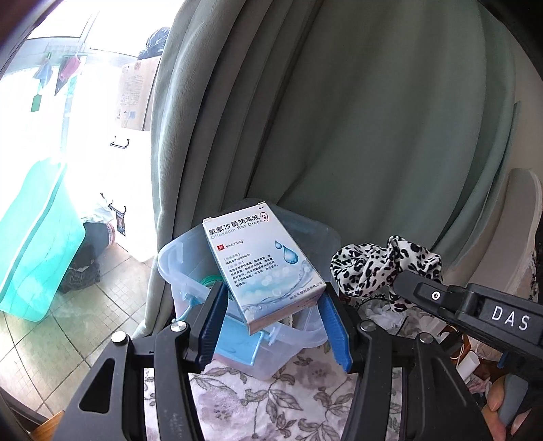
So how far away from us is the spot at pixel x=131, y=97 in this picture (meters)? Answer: Maybe 0.711 meters.
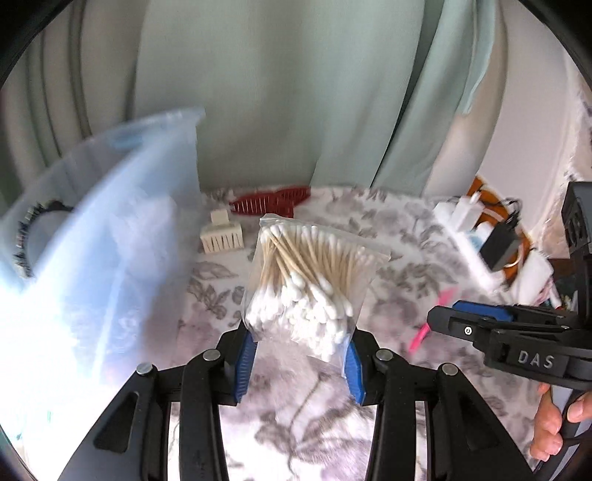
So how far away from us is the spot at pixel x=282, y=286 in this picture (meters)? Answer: Maybe 0.094 meters.
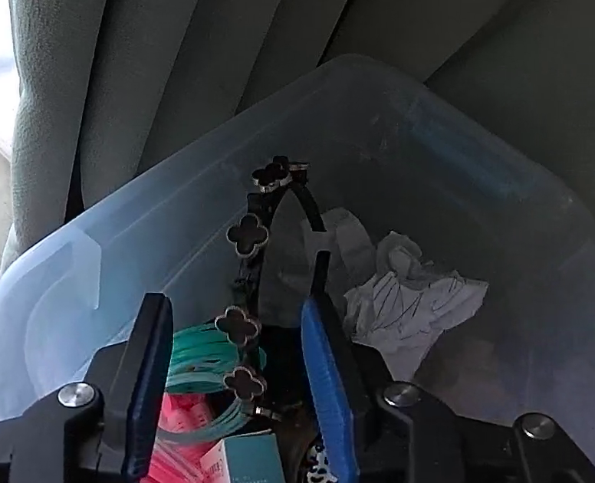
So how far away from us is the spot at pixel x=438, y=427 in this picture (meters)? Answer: Maybe 0.074 meters.
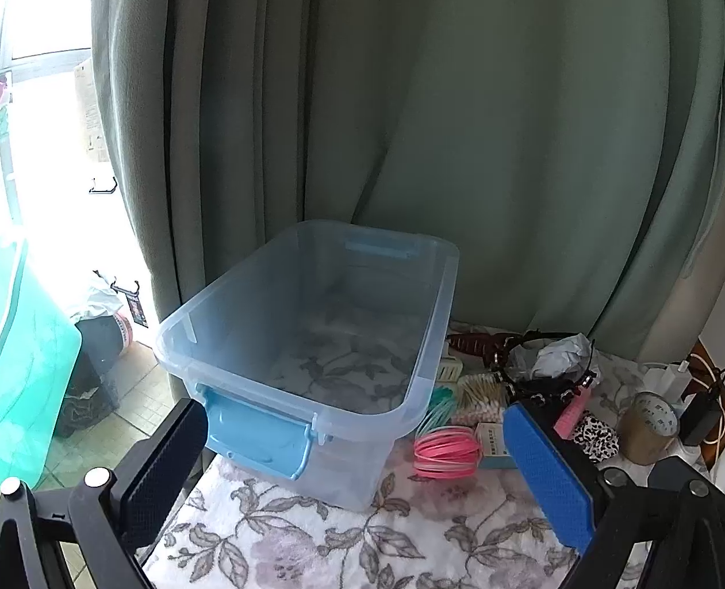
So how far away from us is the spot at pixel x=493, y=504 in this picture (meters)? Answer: Maybe 0.291 meters.
